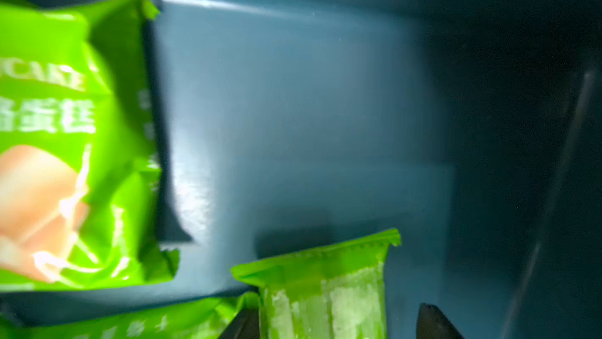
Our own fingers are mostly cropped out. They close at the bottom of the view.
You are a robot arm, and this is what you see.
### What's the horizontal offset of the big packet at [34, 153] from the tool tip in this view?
0.072 m to the left or so.

